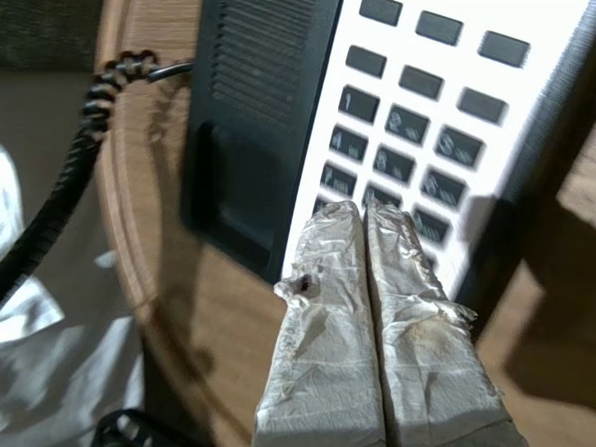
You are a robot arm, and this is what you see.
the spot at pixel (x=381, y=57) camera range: 0.175 m
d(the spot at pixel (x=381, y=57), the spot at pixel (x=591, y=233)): 0.098 m
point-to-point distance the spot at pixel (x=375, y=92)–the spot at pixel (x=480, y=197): 0.050 m
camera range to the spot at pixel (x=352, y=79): 0.184 m
